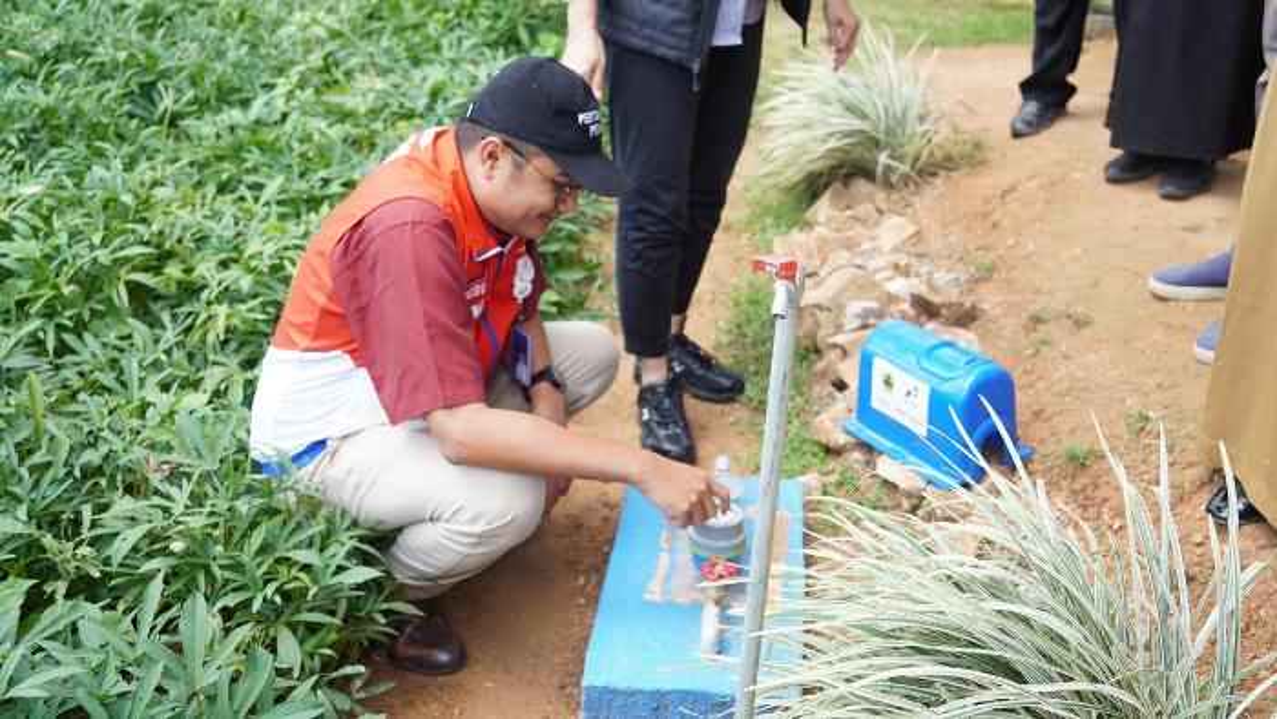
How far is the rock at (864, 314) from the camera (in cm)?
389.5
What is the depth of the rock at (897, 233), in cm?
447.3
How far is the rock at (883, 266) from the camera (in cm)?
426.6
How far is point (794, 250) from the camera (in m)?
4.570
